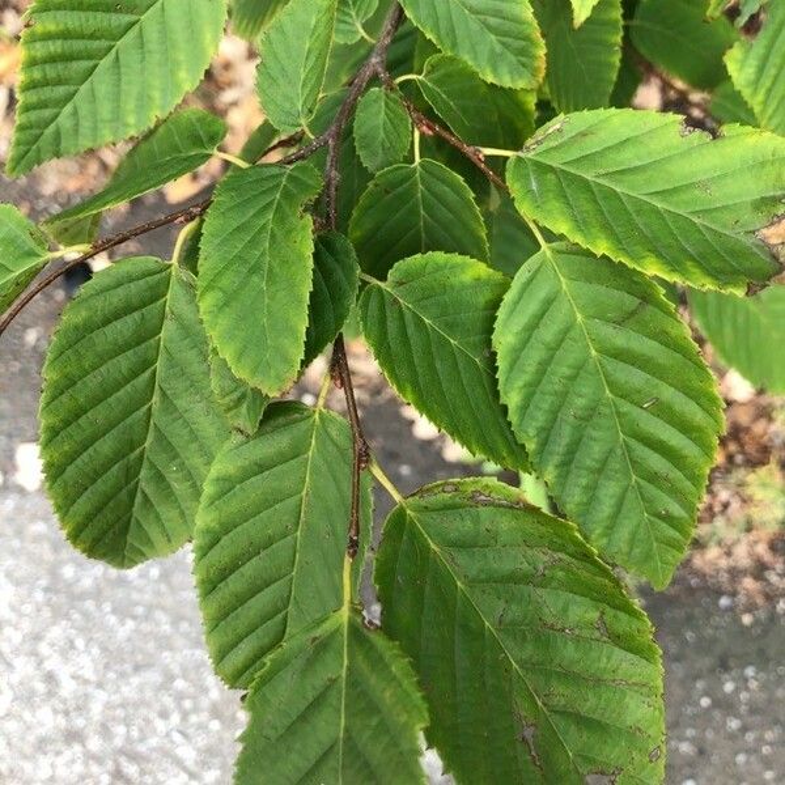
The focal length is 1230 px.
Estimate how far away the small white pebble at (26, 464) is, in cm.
76.9
